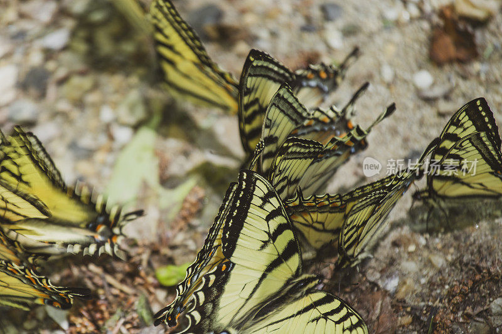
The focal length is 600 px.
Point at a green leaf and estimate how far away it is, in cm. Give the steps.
Pixel: (135, 166)
Endpoints: (117, 202), (158, 116)
Apparent size = √((158 − 117)² + (202 − 116)²) = 95 px
True size ≈ 3.6 cm
Depth = focal length × true size / apparent size = 600 × 3.6 / 95 = 22.7 cm
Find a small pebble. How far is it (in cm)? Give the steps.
Pixel: (132, 109)
Endpoints: (126, 125), (138, 92)
Apparent size = √((138 − 126)² + (125 − 92)²) = 35 px
True size ≈ 1.4 cm
Depth = focal length × true size / apparent size = 600 × 1.4 / 35 = 24.0 cm
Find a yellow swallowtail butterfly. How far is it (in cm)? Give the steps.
Pixel: (270, 81)
Endpoints: (239, 108), (357, 55)
Apparent size = √((357 − 239)² + (108 − 55)²) = 129 px
True size ≈ 4.4 cm
Depth = focal length × true size / apparent size = 600 × 4.4 / 129 = 20.5 cm
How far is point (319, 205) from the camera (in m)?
0.183
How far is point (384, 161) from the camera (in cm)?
22.5
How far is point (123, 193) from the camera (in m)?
0.224
